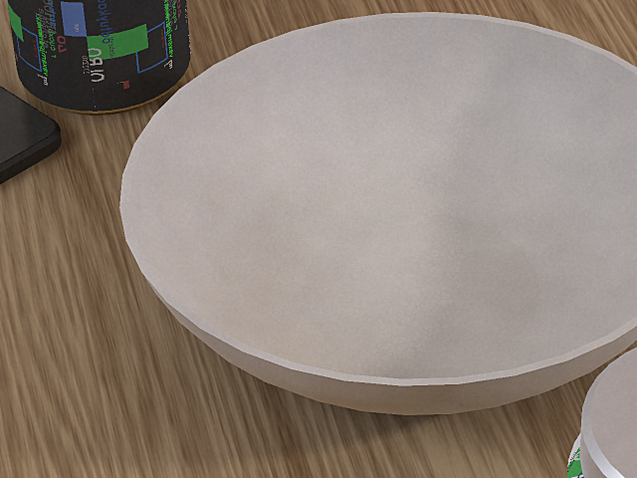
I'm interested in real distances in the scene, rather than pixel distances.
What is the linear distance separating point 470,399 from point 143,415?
0.116 m

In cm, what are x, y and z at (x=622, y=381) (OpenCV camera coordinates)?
(7.3, 3.4, 59.7)

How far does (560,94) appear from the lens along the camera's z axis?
0.876 m

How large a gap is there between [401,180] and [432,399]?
0.153 meters

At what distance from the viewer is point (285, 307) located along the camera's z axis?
836mm

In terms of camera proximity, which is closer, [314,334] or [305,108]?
[314,334]

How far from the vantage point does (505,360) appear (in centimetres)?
81.2

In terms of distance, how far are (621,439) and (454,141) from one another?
31.6 cm

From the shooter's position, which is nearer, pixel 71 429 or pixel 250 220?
pixel 71 429

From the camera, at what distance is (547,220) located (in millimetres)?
864

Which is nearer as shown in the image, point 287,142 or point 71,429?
point 71,429

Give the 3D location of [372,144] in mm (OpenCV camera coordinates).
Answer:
(19, -33, 887)

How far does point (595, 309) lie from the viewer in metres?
0.823

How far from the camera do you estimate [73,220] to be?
0.884 metres

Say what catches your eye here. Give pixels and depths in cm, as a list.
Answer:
- bowl (398, 210): 87.4 cm

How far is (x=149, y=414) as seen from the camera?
31.70 inches

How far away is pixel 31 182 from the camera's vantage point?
0.901 metres

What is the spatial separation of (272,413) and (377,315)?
0.179 ft
